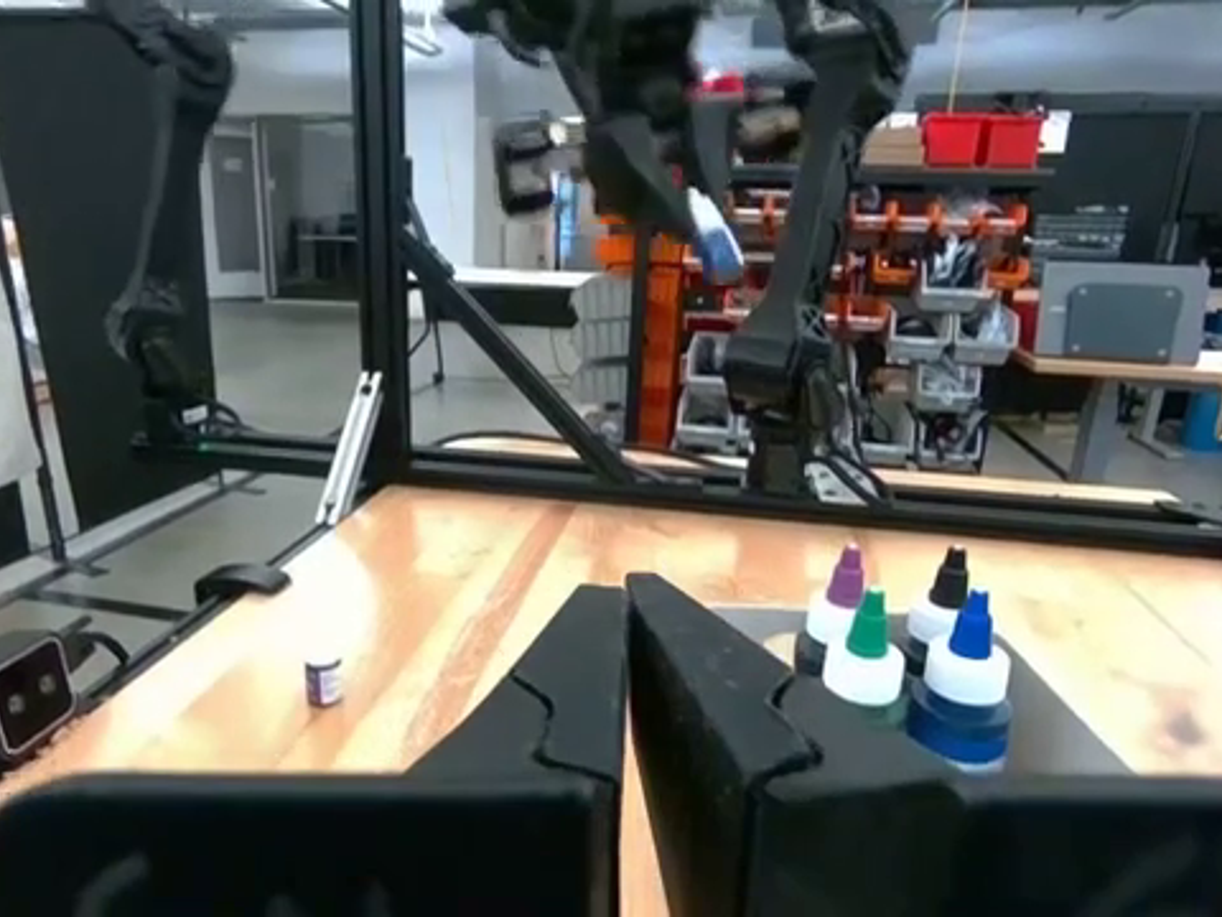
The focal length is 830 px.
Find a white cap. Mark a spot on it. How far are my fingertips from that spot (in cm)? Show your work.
Where the fingertips would meet: at (624, 602), depth ~ 10.9 cm
White cap: at (966, 678), depth ~ 29.3 cm
Ahead = object depth - fingertip depth = 29.3 - 10.9 = 18.4 cm
Right of the fingertips ~ 14.0 cm
Down from the fingertips ~ 5.9 cm
Distance = sqrt(ahead**2 + right**2 + down**2) = sqrt(18.4**2 + 14.0**2 + 5.9**2) = 23.9 cm
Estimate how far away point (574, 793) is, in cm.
3.5
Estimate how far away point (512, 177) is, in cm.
46.0
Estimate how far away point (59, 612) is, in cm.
226.2
